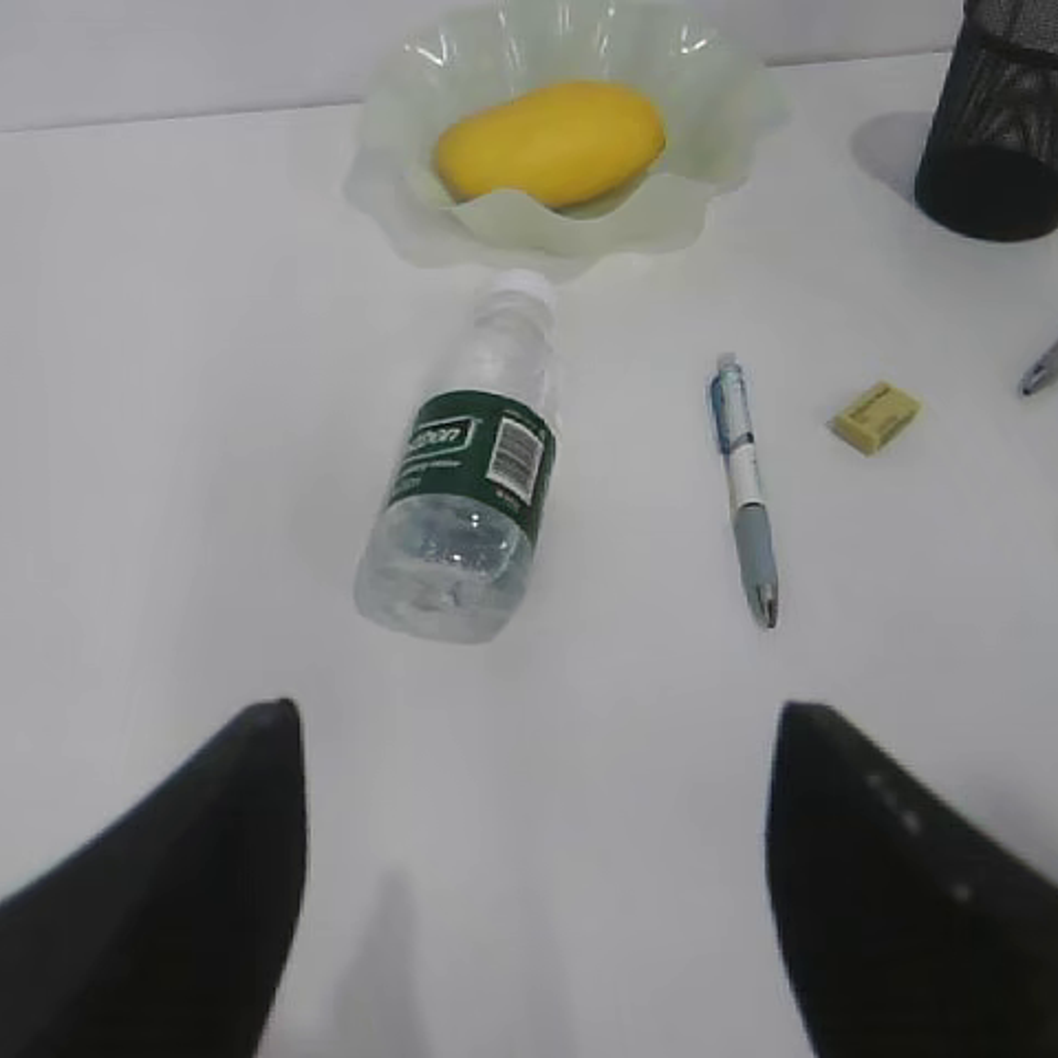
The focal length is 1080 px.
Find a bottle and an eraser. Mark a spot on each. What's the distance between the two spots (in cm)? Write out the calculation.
Bottle: at (444, 574), depth ≈ 38.3 cm
Eraser: at (884, 408), depth ≈ 46.1 cm
Difference across the image ≈ 19.3 cm
Depth difference = 46.1 - 38.3 = 7.8 cm
Distance = √(difference across the image² + depth difference²) = √(19.3² + 7.8²) = 20.8 cm
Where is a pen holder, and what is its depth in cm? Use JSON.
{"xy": [1041, 67], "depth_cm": 48.6}
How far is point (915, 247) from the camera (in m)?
0.549
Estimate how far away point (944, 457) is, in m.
0.456
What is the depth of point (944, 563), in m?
0.420
